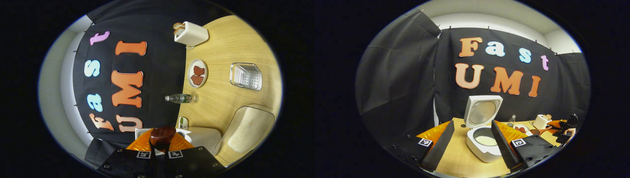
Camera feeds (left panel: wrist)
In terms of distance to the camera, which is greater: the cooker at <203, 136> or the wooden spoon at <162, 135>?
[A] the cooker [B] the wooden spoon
[A] the cooker
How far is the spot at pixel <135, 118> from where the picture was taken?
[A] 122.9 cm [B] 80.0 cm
[B] 80.0 cm
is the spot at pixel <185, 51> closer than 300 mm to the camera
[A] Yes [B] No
[B] No
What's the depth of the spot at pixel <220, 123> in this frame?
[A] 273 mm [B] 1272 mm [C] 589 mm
[A] 273 mm
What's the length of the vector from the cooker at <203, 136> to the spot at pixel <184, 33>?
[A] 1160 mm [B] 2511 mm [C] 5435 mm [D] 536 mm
[D] 536 mm
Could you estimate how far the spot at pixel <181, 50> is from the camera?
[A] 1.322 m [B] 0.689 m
[B] 0.689 m
